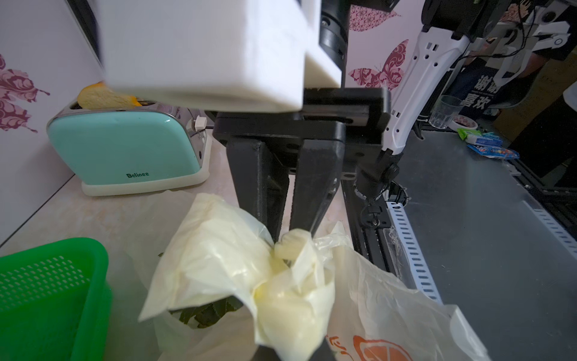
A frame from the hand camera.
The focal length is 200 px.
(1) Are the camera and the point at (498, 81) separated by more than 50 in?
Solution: no
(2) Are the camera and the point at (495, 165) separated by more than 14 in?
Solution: yes
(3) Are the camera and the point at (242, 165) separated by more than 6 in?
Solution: no
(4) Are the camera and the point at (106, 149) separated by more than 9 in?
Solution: yes
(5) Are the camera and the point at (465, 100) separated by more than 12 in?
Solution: yes
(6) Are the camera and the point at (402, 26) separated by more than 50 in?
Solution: no
